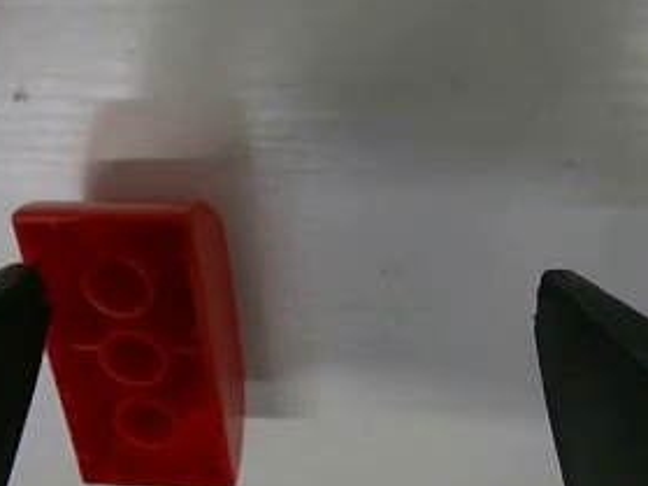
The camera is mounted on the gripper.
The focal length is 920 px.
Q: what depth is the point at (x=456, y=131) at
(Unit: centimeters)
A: approx. 15.9 cm
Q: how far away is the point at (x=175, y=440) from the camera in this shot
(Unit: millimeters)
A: approx. 180 mm
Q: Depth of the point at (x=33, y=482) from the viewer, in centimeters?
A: approx. 22.3 cm
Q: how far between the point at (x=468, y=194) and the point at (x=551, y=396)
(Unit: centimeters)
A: approx. 4.2 cm
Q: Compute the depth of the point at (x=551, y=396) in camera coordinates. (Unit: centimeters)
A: approx. 14.0 cm
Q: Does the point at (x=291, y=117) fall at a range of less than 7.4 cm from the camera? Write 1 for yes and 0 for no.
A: 0
